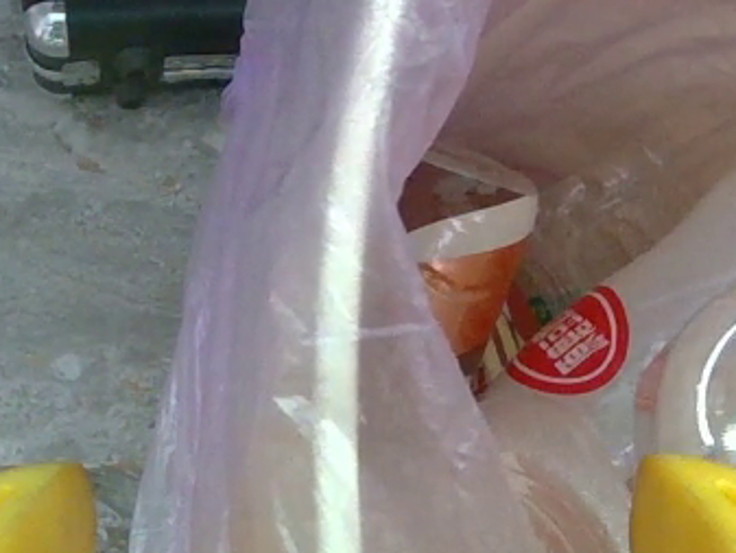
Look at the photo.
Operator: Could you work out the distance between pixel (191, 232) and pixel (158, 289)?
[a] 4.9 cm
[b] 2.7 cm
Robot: b
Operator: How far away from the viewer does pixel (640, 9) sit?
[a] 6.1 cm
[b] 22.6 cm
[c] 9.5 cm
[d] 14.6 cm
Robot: b
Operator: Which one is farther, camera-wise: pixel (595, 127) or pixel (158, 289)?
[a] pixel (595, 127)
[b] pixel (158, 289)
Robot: b
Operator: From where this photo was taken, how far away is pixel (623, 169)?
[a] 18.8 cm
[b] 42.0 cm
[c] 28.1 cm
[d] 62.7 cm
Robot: c
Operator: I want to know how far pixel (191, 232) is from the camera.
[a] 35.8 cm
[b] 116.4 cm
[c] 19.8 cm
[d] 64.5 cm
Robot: a
